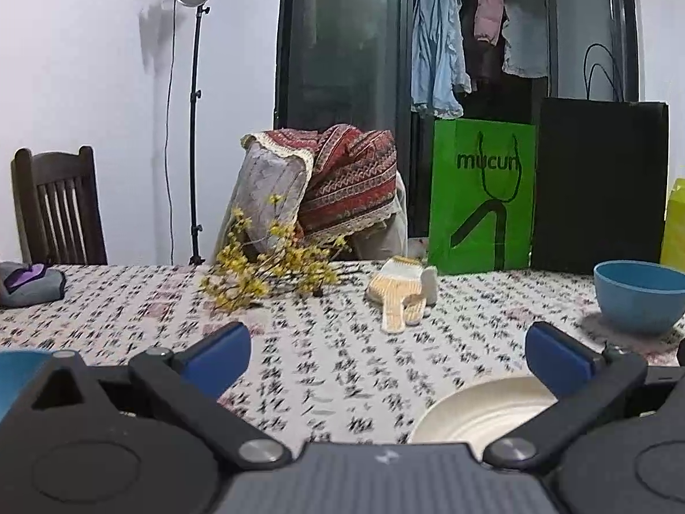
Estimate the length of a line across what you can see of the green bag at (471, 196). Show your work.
Physical size ≈ 19.4 cm
Endpoints: (431, 195), (533, 199)
Size in the image = √((533 − 431)² + (199 − 195)²) = 102 px
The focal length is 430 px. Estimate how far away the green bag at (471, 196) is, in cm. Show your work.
Distance = focal length × physical size / size in the image = 430 × 19.4 / 102 = 81.8 cm
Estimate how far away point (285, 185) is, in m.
1.132
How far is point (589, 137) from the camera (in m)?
0.737
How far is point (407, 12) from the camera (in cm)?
219.9
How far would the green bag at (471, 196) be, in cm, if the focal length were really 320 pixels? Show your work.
Distance = focal length × physical size / size in the image = 320 × 19.4 / 102 = 60.9 cm
